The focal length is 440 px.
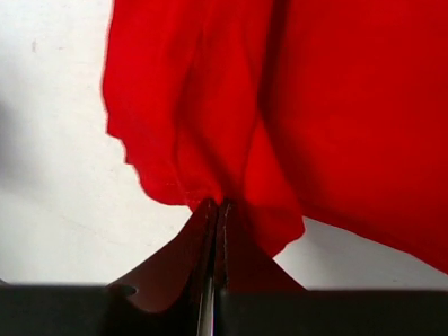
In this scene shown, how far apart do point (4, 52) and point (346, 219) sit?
9.61 inches

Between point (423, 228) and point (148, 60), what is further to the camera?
point (148, 60)

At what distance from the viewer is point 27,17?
0.26 m

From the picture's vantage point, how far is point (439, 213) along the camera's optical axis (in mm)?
141

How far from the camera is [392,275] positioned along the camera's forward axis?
163 mm

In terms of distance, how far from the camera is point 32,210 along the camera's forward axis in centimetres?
32.0

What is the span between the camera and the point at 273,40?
0.523 feet

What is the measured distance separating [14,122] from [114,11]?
156mm

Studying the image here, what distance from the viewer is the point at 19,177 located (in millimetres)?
319

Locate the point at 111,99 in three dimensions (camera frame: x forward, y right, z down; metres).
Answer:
(0.199, -0.050, -0.031)

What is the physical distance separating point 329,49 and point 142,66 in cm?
7.6

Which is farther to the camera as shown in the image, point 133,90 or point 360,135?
point 133,90

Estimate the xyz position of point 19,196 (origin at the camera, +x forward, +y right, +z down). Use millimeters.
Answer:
(327, -149, 21)

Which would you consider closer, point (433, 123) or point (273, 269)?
point (273, 269)

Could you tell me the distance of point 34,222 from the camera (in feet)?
1.06

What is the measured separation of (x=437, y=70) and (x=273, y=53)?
5.7cm

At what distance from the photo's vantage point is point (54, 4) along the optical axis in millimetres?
242

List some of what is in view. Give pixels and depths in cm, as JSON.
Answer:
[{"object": "t-shirt", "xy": [385, 54], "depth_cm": 13.9}]
